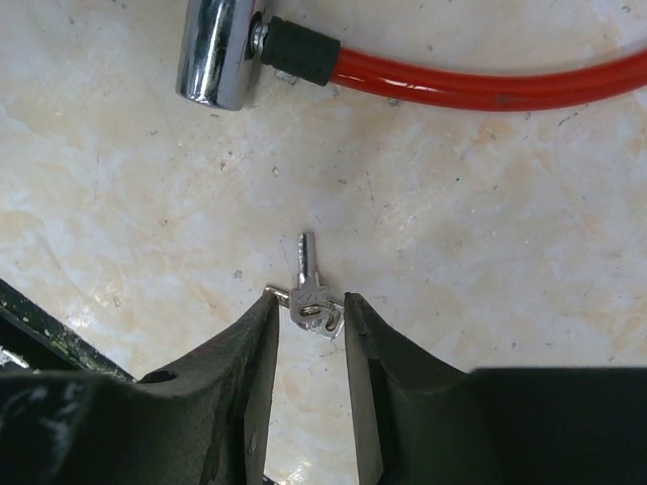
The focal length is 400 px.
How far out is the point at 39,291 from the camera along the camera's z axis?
0.191 meters

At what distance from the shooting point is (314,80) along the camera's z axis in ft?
0.470

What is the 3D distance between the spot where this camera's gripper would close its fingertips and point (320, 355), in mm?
62

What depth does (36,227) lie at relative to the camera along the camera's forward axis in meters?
0.179

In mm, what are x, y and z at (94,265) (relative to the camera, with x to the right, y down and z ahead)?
(-108, 9, 185)

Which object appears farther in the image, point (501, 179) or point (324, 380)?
point (324, 380)

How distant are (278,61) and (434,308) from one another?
0.418 feet

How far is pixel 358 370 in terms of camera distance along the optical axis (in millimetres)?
104

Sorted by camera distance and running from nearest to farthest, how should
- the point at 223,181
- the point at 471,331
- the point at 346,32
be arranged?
1. the point at 346,32
2. the point at 223,181
3. the point at 471,331

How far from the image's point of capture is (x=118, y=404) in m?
0.037

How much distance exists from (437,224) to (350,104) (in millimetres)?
64

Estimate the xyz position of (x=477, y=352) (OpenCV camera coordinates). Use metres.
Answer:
(0.077, 0.053, 0.197)

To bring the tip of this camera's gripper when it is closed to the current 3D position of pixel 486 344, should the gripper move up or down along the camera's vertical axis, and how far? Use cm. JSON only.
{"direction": "down", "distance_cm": 2.9}

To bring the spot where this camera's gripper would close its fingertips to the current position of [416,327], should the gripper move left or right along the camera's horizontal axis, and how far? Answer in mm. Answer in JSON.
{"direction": "right", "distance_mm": 49}

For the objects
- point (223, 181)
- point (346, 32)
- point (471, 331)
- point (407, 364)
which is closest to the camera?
point (407, 364)

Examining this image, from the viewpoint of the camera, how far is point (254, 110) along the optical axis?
0.521 feet

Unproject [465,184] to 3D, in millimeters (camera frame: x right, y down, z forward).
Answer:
(60, -26, 167)

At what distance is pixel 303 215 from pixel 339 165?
1.05 inches

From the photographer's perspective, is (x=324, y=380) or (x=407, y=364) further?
(x=324, y=380)

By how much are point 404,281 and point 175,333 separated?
11.6cm

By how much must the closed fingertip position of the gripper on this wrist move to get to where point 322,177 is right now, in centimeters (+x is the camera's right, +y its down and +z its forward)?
(0.4, -4.9, 1.9)

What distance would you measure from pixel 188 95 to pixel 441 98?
9.1 cm

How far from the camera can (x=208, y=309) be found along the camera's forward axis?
19.2 cm

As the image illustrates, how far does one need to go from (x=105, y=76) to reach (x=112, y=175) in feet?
0.130

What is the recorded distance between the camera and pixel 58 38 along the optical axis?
5.94 inches

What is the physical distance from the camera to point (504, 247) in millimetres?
177

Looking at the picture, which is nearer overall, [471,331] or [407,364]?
[407,364]
